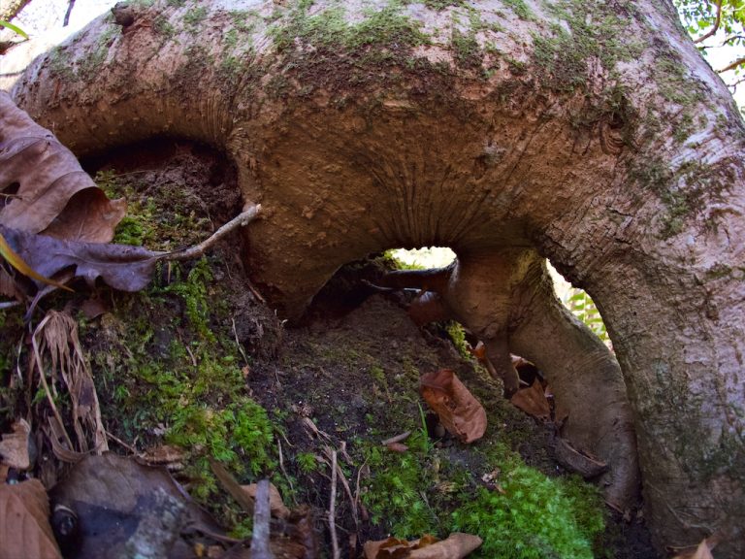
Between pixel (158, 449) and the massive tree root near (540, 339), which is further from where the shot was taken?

The massive tree root near (540, 339).

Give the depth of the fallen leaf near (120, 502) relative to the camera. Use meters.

0.507 m.

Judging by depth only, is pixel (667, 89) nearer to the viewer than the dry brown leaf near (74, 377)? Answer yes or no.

No.

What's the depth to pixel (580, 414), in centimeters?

81.7 cm.

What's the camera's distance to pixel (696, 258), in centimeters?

67.1 cm.

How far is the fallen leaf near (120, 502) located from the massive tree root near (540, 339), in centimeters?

50.4 cm.

